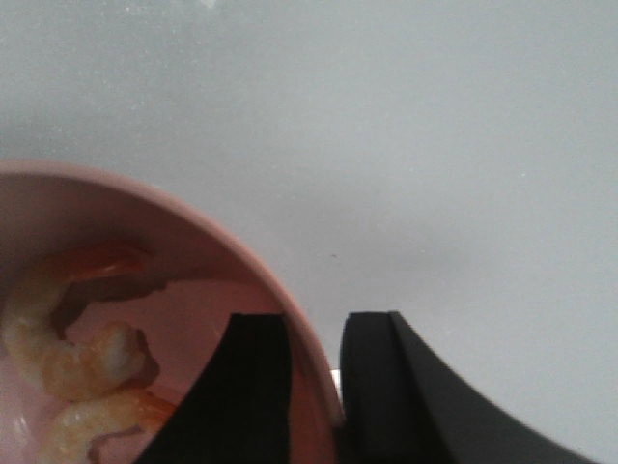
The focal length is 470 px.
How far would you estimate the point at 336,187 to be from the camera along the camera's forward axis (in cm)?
16.1

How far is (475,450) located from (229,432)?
34 millimetres

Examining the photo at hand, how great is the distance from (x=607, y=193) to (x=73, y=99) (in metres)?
0.183

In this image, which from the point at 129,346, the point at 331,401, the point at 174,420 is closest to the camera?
the point at 174,420

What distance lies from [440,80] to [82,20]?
12.0 centimetres

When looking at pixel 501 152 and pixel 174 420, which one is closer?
pixel 174 420

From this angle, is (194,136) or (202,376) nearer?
(202,376)

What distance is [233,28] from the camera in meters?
0.159

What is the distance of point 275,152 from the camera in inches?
6.28

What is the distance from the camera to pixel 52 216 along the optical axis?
0.448ft

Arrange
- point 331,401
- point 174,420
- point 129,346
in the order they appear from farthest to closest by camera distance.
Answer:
point 129,346, point 331,401, point 174,420

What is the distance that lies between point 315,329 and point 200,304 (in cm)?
3.9

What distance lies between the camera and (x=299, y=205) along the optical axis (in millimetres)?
160

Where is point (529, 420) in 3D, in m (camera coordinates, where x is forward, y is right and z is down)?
(0.167, 0.078, 0.070)

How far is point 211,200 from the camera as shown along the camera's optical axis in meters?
0.158

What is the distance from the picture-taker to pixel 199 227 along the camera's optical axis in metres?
0.147

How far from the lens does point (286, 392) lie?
81 millimetres

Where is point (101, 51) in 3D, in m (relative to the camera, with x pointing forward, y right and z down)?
(0.156, -0.066, -0.055)

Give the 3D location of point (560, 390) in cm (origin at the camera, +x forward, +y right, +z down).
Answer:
(16.7, 8.9, 5.9)

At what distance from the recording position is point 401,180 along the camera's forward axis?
0.163m

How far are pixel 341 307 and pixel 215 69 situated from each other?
9.0 cm

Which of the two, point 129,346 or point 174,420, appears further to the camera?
point 129,346

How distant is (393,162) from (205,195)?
65 mm
